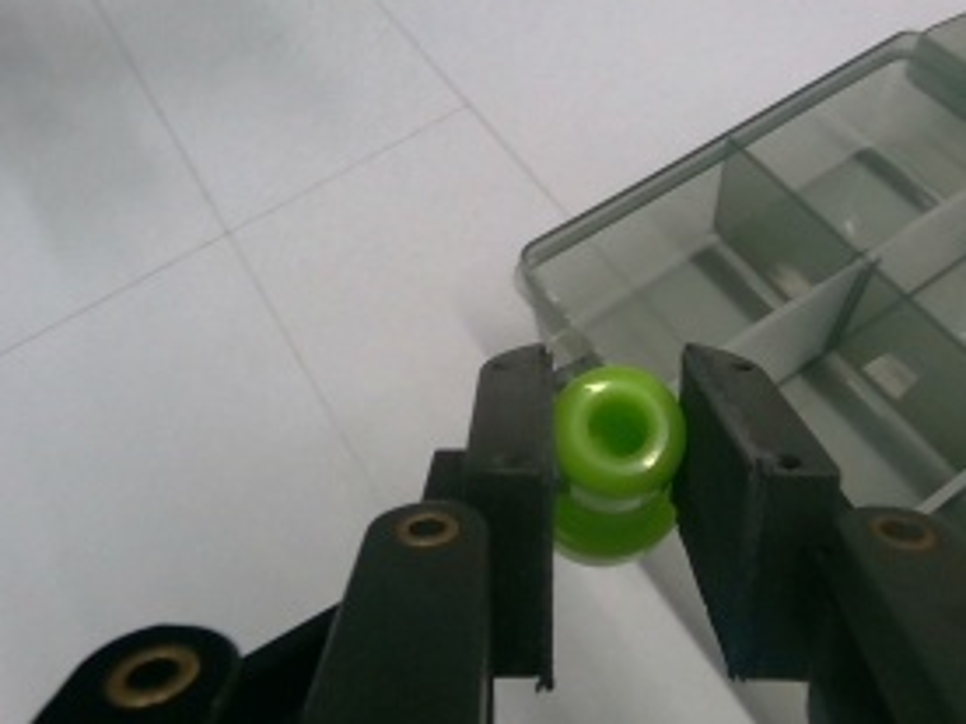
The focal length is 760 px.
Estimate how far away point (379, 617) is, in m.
0.059
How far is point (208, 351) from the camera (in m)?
0.227
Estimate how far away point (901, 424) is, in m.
0.193
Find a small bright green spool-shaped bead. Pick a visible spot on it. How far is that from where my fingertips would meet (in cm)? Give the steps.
Where the fingertips would meet: at (604, 417), depth ≈ 11.2 cm
Small bright green spool-shaped bead: at (621, 421), depth ≈ 9.6 cm
Forward = object depth - fingertip depth = 9.6 - 11.2 = -1.6 cm
Right of the fingertips ≈ 0.1 cm
Down from the fingertips ≈ 0.0 cm
Distance = √(forward² + right² + down²) = √((-1.6)² + 0.1² + 0.0²) = 1.6 cm
